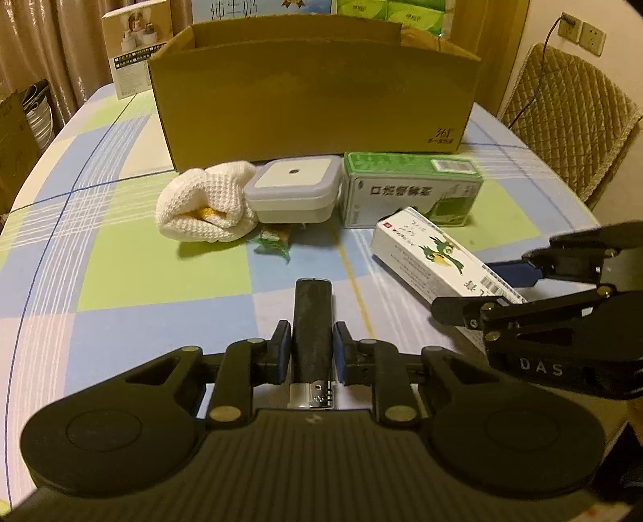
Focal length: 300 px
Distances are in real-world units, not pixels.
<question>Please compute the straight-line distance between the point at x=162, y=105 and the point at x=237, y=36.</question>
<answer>Around 0.218 m</answer>
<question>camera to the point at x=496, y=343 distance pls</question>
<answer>Around 0.104 m</answer>
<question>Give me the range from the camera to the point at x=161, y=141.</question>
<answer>Around 0.329 m</answer>
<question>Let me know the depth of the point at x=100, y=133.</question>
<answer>Around 0.354 m</answer>
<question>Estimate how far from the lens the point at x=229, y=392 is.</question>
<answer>Around 0.069 m</answer>
